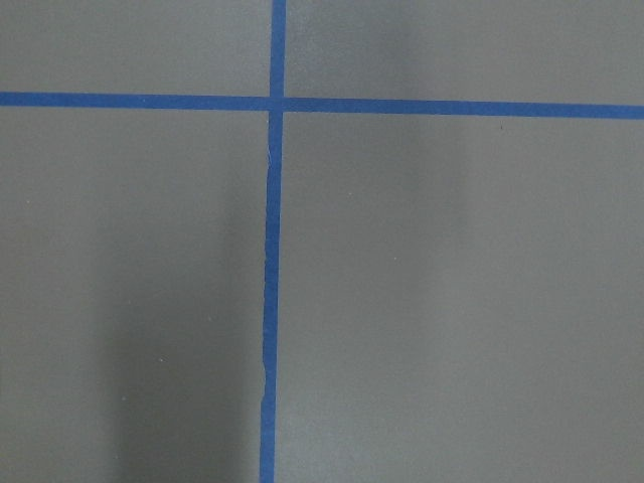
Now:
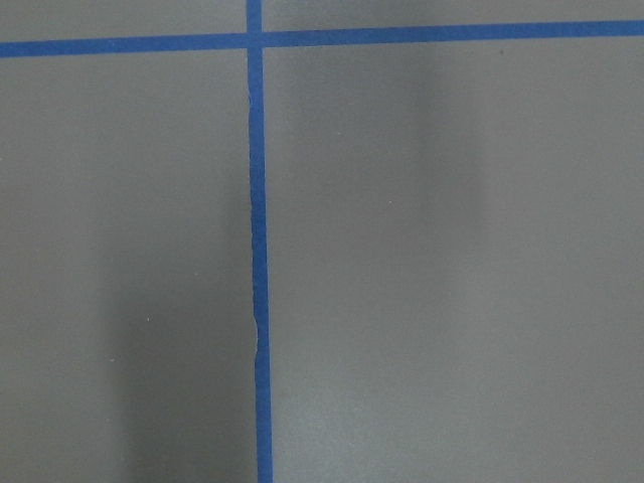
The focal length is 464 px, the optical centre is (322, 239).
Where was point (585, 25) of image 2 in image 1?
[576, 107]
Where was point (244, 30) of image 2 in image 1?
[267, 94]
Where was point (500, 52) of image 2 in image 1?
[500, 127]
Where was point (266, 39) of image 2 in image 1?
[287, 104]
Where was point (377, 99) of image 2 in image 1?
[387, 163]
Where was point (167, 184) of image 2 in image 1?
[186, 233]
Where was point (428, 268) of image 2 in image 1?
[428, 322]
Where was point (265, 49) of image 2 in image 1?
[285, 113]
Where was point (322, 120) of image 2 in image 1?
[335, 180]
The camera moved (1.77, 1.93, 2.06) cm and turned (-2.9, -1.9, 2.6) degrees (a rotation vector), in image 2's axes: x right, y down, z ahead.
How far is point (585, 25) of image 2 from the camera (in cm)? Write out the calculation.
Same point in image 1: (576, 107)
Lens distortion: small
Corrected for the turn = (576, 107) rotated by (2.9, 1.9, -2.6) degrees = (594, 66)
Shift in y = 66 - 25 = 41 px
Pixels from centre = 66 - 239 = -173 px
Depth = (focal length · move down - pixels from centre · move ahead) / shift = (464 · 1.93 - (-173) · 2.06) / 41 = (895.52 - (-356.38)) / 41 = 1251.9 / 41 = 30.5 cm
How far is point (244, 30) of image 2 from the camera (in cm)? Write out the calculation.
Same point in image 1: (267, 94)
Lens distortion: small
Corrected for the turn = (267, 94) rotated by (2.9, 1.9, -2.6) degrees = (275, 71)
Shift in y = 71 - 30 = 41 px
Pixels from centre = 71 - 239 = -168 px
Depth = (focal length · move down - pixels from centre · move ahead) / shift = (464 · 1.93 - (-168) · 2.06) / 41 = (895.52 - (-346.08)) / 41 = 1241.6 / 41 = 30.3 cm
